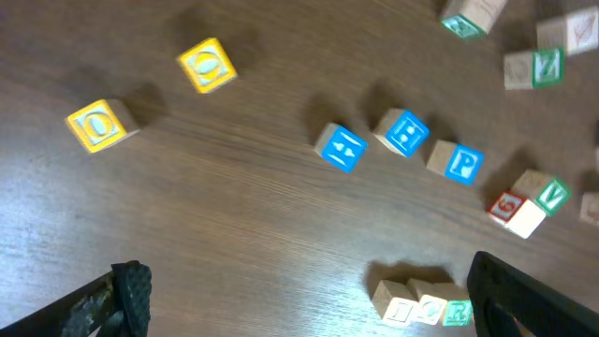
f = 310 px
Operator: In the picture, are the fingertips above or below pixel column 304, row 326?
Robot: Above.
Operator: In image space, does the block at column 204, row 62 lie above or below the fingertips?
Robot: Above.
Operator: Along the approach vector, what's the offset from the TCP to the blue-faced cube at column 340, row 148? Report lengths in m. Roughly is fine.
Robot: 0.16 meters.
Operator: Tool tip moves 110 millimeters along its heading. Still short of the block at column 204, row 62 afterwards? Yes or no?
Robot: Yes.
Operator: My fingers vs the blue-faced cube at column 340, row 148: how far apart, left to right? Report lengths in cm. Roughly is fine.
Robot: 3 centimeters right.
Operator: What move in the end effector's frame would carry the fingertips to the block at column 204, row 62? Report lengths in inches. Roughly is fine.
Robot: 3 inches left / 2 inches up / 6 inches forward.
